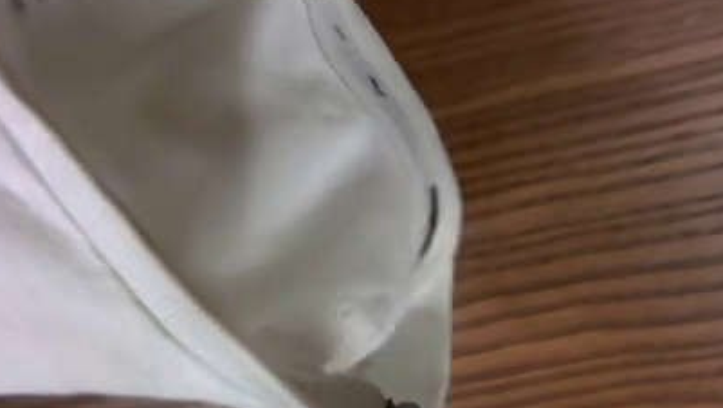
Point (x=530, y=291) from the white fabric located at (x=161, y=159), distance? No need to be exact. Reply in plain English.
I get 103 mm.
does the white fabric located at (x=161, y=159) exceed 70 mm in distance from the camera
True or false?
True.
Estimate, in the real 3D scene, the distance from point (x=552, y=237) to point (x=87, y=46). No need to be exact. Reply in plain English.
Approximately 123 mm.
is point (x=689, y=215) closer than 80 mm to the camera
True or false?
False.
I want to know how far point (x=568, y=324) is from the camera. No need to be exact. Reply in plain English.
It's 156 mm away.
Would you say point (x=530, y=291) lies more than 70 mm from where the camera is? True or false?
True.
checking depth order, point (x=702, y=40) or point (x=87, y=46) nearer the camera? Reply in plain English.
Point (x=702, y=40) is the nearer one.
